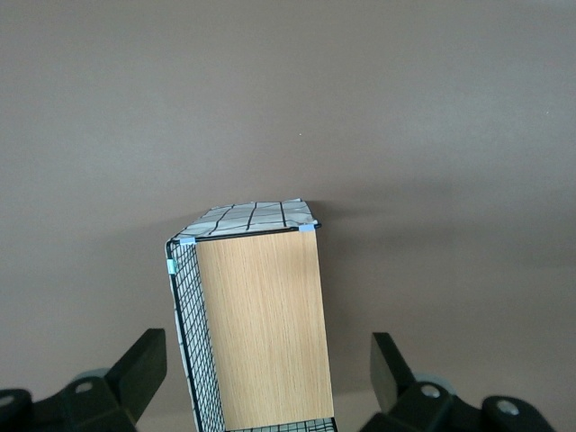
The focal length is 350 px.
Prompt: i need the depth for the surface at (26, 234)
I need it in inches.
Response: I'd say 21.7 inches.

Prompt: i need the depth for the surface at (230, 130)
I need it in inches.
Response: I'd say 21.1 inches.

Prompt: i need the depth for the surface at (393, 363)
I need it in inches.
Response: I'd say 4.6 inches.

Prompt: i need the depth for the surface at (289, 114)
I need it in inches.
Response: I'd say 21.1 inches.

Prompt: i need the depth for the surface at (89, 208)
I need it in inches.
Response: I'd say 21.5 inches.

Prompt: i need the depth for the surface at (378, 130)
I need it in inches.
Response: I'd say 21.3 inches.

